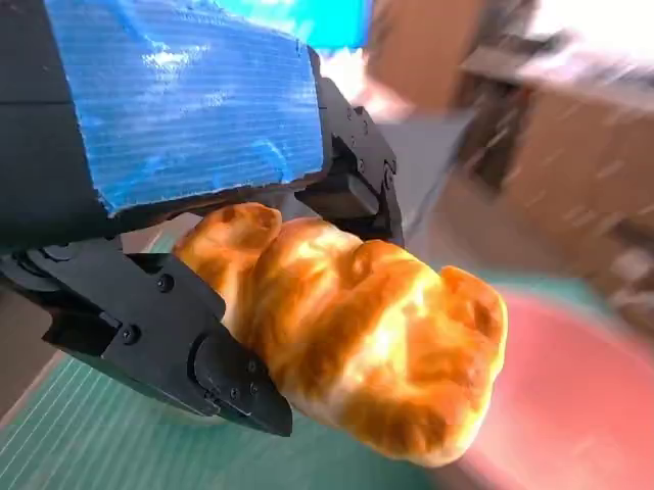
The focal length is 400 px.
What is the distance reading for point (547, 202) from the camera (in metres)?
1.965

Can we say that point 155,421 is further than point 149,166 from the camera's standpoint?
Yes

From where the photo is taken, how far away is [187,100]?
65mm

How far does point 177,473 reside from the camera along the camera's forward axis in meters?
0.272

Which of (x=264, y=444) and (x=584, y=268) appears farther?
(x=584, y=268)

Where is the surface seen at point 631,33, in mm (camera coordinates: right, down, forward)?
(1339, -941, 1745)

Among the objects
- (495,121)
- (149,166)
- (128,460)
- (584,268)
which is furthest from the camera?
(495,121)

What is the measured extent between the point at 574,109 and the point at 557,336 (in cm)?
187.0

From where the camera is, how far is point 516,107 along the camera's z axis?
217.1cm

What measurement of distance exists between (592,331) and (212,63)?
1.171 ft

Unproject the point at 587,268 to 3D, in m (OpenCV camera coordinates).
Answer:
(1.099, 0.091, 1.671)

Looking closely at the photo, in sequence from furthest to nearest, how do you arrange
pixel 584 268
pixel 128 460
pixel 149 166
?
1. pixel 584 268
2. pixel 128 460
3. pixel 149 166

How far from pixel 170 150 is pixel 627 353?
1.189 ft

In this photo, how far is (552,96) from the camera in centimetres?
191.1

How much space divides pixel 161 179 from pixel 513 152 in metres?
2.440

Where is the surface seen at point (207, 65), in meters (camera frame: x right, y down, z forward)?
(-0.020, -0.031, 0.067)

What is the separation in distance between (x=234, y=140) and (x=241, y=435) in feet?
0.938

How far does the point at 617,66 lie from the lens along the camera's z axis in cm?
177.8

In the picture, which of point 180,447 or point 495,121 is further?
point 495,121

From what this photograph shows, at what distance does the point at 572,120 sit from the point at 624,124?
0.833ft

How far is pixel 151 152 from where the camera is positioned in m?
0.062

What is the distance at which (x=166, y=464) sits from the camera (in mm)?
276

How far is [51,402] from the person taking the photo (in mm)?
306
